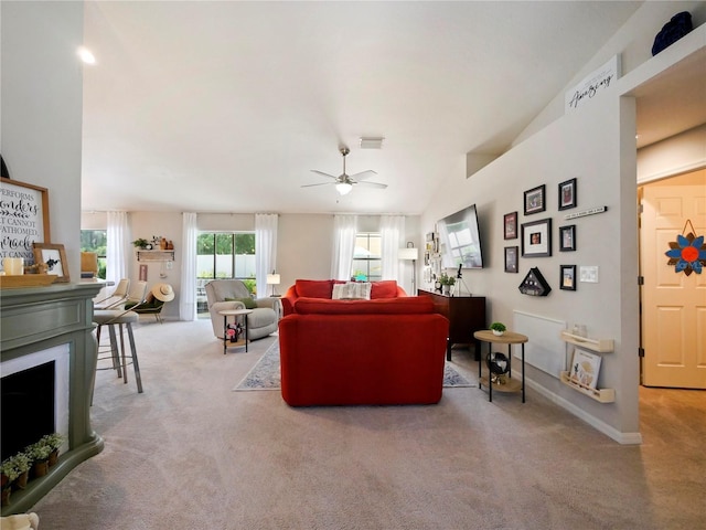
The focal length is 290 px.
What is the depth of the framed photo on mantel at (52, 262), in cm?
179.8
